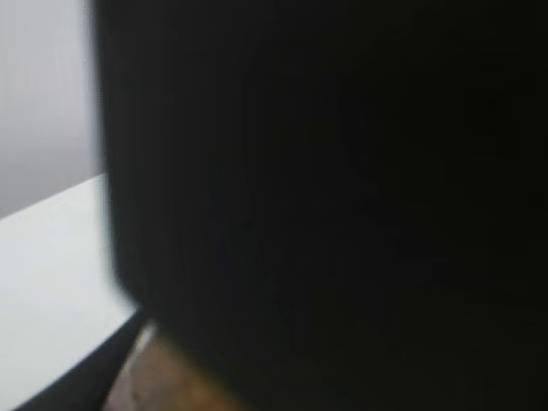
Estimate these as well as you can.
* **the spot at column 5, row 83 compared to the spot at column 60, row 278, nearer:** The spot at column 60, row 278.
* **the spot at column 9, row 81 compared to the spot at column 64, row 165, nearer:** The spot at column 9, row 81.
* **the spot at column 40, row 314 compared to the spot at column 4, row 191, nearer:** The spot at column 40, row 314.
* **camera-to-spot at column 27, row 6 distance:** 56.4 cm.
